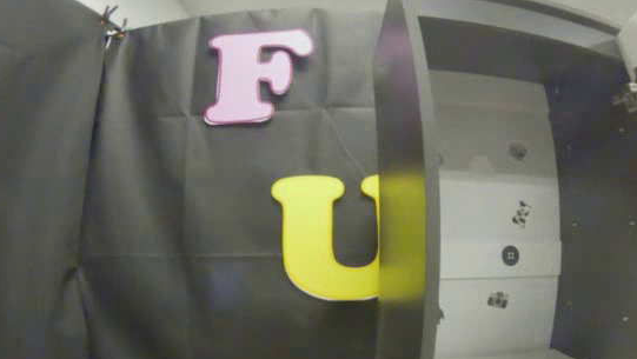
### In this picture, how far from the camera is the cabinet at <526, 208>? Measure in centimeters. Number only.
67.3

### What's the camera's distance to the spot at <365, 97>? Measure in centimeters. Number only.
97.2

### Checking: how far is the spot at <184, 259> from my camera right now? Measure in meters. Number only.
0.835

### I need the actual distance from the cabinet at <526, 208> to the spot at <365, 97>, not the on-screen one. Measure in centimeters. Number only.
51.4

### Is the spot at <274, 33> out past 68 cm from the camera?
yes

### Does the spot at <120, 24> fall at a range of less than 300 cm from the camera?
yes

